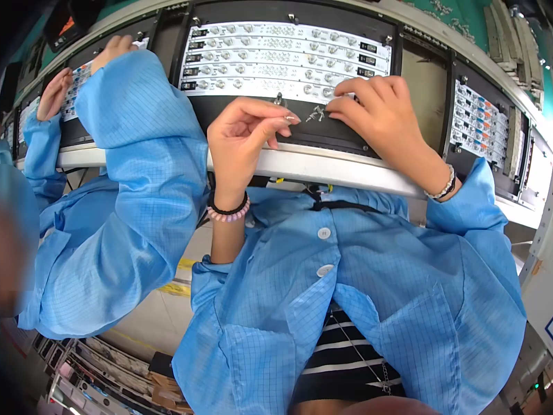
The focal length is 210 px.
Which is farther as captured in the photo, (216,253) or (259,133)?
(216,253)

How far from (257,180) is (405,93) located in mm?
373

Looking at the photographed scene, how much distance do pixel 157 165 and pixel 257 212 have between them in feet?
1.066

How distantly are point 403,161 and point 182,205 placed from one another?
27.4 centimetres

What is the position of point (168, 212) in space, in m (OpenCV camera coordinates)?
(-0.137, 0.005, 0.244)

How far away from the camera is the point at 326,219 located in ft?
1.073

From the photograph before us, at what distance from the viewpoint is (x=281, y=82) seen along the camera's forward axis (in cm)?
24.4

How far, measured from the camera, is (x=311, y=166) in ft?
0.903

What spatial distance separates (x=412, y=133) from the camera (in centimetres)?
18.5

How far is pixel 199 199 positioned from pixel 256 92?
0.179 m

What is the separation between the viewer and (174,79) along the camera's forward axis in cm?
23.9

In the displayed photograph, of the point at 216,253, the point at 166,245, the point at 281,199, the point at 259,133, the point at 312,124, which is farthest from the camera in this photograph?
the point at 281,199

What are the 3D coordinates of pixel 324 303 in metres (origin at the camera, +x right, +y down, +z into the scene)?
(0.040, 0.081, 0.163)

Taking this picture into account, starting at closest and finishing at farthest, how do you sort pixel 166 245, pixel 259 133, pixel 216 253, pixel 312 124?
pixel 259 133 → pixel 166 245 → pixel 312 124 → pixel 216 253

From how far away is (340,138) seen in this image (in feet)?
0.873

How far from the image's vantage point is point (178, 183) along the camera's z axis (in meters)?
0.253

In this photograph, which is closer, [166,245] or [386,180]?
[166,245]

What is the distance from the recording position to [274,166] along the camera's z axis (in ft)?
0.911

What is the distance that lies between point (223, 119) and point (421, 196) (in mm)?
299

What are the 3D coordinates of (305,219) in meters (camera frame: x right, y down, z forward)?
(0.045, 0.019, 0.333)

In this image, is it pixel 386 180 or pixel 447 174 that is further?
pixel 386 180

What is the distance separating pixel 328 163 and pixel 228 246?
0.197m

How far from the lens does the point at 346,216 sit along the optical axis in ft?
1.060
